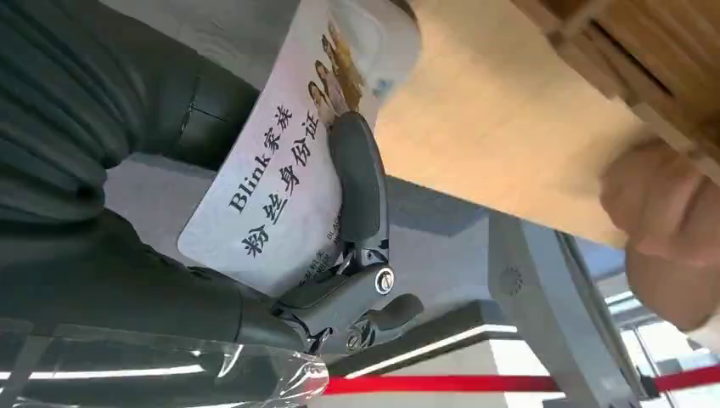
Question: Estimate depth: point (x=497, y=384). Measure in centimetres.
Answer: about 97.6 centimetres

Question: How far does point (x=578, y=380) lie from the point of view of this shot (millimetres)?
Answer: about 946 millimetres

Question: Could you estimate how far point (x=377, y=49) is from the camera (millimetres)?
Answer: about 148 millimetres

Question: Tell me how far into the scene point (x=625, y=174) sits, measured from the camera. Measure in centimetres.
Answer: about 29.0 centimetres

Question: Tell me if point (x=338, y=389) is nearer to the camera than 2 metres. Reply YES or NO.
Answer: YES

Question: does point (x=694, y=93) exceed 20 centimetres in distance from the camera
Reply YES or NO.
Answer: NO

